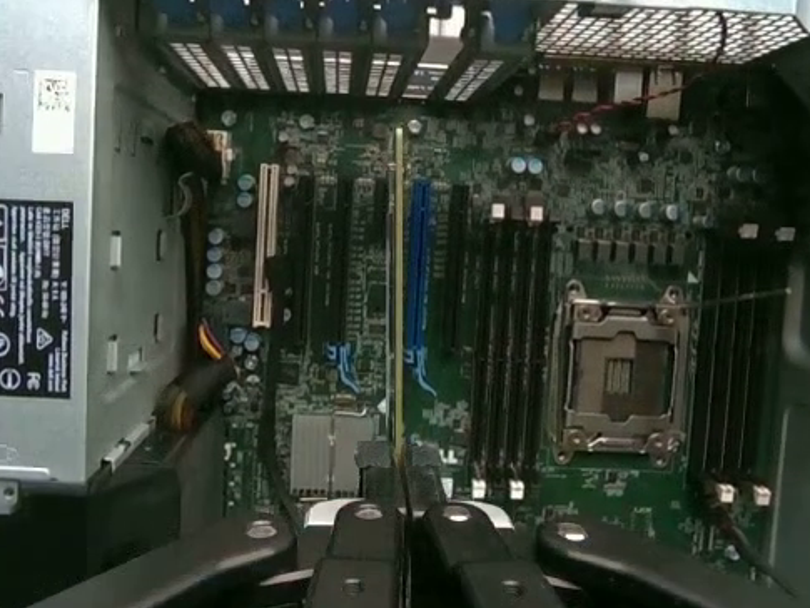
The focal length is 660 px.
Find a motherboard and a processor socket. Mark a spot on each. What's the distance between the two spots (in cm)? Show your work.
Motherboard: pixel (526, 283), depth ≈ 36.1 cm
Processor socket: pixel (623, 349), depth ≈ 36.3 cm
Offset in the image plane ≈ 6.6 cm
Depth offset = 36.3 - 36.1 = 0.2 cm
Total distance = sqrt(offset in the image plane^2 + depth offset^2) = sqrt(6.6^2 + 0.2^2) = 6.6 cm
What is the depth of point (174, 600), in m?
0.083
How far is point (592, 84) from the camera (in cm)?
34.3
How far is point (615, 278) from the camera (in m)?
0.364
